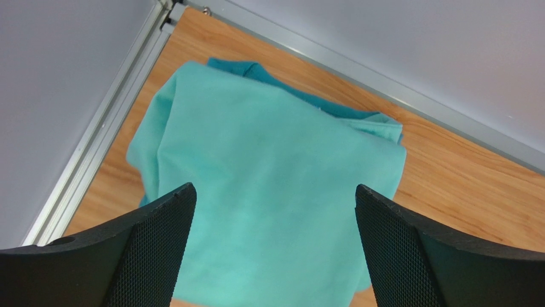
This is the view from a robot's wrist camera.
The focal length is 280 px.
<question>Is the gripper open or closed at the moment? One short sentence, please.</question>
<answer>The gripper is open, with a wide gap between its two fingers.</answer>
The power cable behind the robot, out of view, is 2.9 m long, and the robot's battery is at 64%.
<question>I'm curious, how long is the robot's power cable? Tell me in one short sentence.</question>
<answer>The power cable is 2.9 m long.</answer>
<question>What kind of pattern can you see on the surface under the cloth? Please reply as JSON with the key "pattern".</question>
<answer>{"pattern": "wood grain"}</answer>
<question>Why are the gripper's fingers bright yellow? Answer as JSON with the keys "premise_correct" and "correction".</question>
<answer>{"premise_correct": false, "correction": "The gripper's fingers are black, not bright yellow."}</answer>
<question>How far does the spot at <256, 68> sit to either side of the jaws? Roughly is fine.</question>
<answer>2 centimeters left</answer>
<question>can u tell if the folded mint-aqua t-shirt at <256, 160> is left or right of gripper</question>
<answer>Left</answer>
